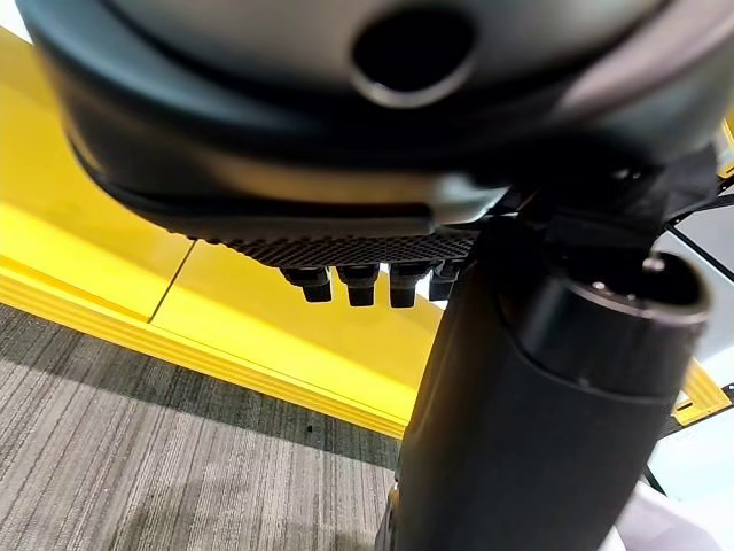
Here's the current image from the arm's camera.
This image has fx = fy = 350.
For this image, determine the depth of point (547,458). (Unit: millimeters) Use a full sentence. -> Along the camera's viewing axis, point (547,458) is 64 millimeters out.
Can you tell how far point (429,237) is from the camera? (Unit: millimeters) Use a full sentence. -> Relative to the camera, point (429,237) sits at a depth of 79 millimeters.
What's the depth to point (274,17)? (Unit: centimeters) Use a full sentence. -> Relative to the camera, point (274,17) sits at a depth of 4.1 centimeters.
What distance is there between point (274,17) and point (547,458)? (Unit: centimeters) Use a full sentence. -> Point (547,458) lies at a distance from point (274,17) of about 8.0 centimeters.
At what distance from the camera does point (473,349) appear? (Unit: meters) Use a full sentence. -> Point (473,349) lies at roughly 0.067 meters from the camera.
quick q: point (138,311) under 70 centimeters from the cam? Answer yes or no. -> yes
